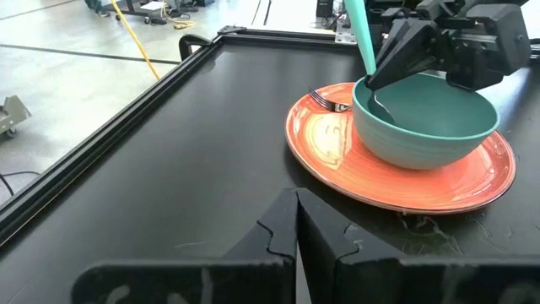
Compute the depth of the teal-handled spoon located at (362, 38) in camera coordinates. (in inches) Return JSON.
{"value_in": 11.0}
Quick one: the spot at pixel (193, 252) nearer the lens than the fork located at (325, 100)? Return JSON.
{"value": true}
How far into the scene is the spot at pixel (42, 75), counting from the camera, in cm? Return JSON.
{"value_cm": 235.4}
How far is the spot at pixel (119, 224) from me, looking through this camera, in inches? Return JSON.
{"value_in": 10.8}
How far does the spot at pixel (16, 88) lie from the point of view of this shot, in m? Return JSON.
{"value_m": 2.180}
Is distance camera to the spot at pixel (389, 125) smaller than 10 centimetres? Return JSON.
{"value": false}
